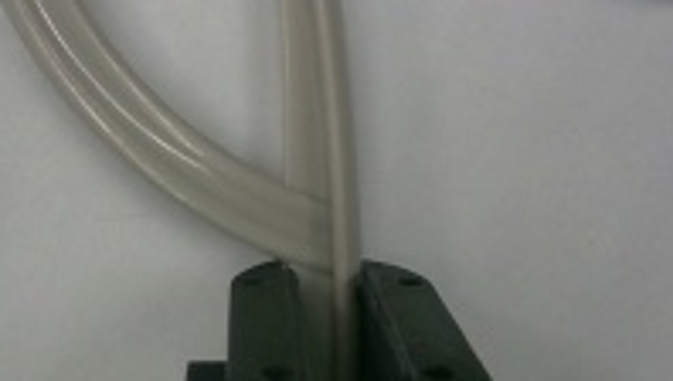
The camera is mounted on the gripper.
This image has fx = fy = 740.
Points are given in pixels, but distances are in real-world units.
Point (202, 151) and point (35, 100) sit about 0.9 in from each other.
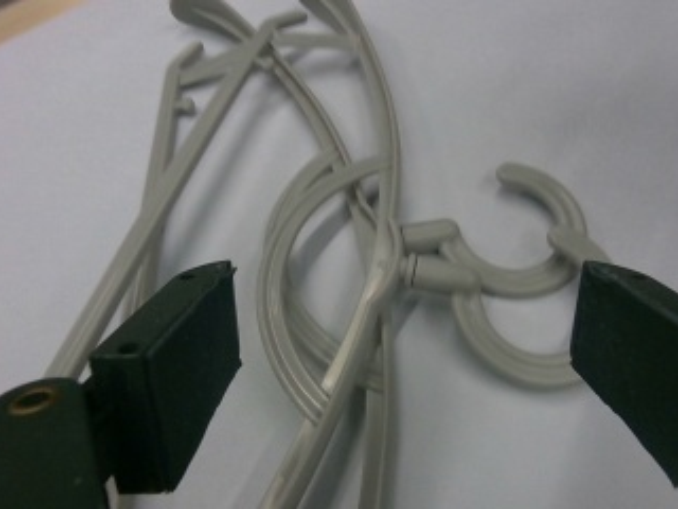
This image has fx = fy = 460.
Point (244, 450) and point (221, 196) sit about 5.0 in from each other.
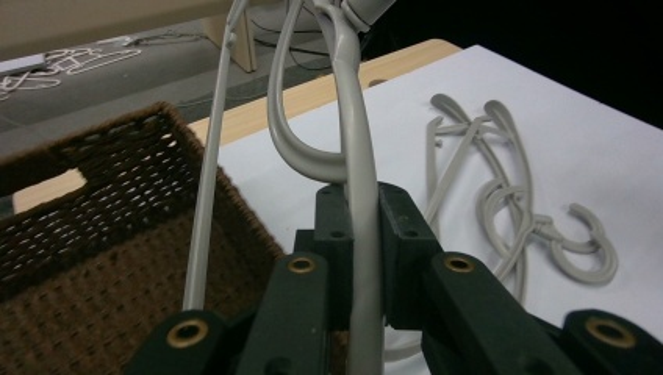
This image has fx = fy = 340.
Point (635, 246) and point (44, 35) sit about 63.3 in from each other.
